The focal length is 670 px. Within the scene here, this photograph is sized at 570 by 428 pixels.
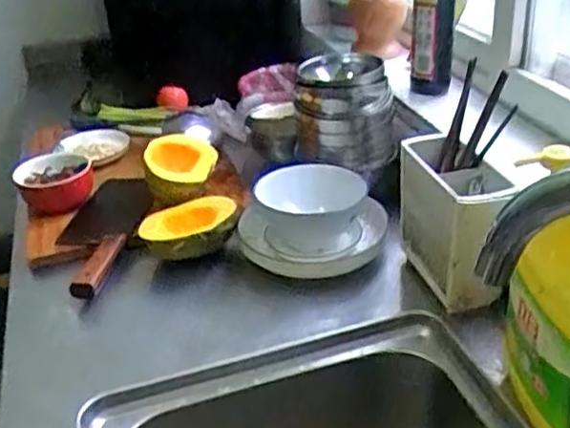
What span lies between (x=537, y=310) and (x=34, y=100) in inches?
58.90

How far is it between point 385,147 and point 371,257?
17.9 centimetres

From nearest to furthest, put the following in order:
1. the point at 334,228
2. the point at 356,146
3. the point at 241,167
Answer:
the point at 334,228
the point at 356,146
the point at 241,167

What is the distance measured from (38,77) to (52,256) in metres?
0.923

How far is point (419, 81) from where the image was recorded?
1.071 meters

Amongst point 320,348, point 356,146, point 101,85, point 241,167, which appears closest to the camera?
point 320,348

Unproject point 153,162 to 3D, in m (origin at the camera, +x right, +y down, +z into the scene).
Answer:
(-0.197, -0.077, 1.024)

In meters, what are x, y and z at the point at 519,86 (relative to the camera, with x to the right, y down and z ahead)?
(0.283, -0.154, 0.799)

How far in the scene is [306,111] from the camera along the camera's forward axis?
3.283 feet

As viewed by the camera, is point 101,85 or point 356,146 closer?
point 356,146

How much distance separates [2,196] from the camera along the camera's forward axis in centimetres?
184.0

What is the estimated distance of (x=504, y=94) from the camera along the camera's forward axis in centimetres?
80.7

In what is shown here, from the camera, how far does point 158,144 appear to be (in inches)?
41.32

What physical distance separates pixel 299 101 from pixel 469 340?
16.75 inches

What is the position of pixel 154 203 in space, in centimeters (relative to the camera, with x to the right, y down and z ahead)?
(-19.7, -1.7, 103.0)

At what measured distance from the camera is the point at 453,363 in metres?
0.772

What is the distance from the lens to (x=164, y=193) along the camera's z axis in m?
1.013

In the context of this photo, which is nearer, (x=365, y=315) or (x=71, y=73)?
(x=365, y=315)

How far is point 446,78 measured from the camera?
1077 mm

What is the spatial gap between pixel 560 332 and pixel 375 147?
0.496m

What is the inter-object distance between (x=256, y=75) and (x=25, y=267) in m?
0.574

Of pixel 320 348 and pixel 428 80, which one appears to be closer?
pixel 320 348

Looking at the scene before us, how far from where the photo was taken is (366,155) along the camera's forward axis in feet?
3.266
